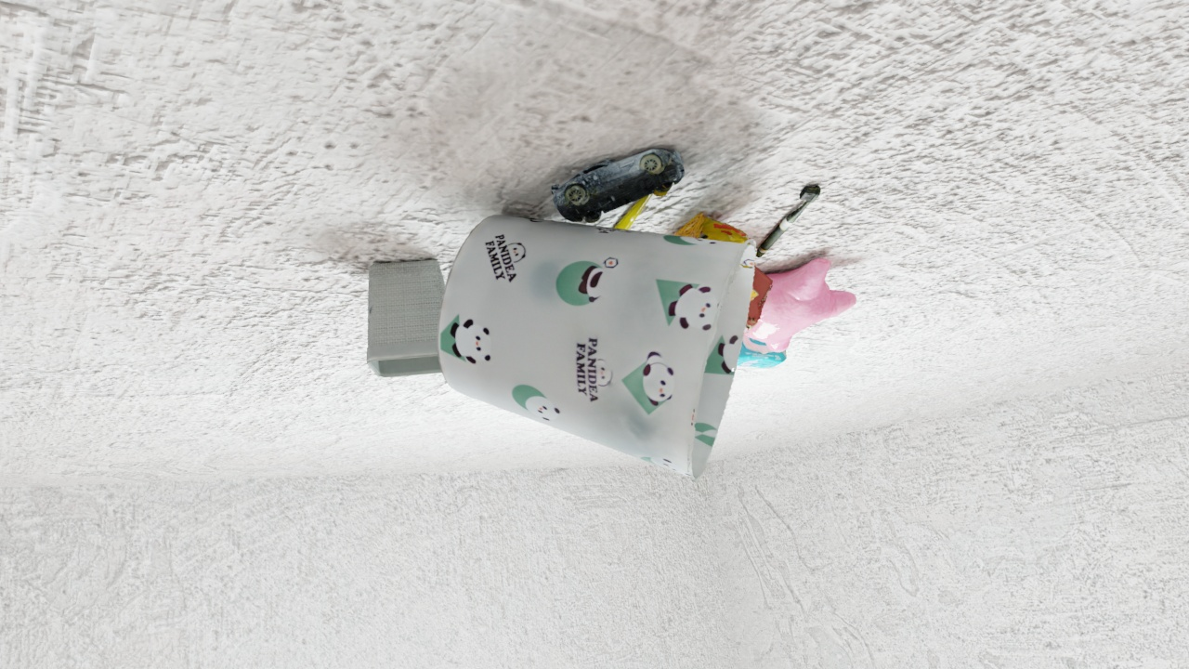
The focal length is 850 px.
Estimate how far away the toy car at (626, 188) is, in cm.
76.1
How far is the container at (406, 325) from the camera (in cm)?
96.1
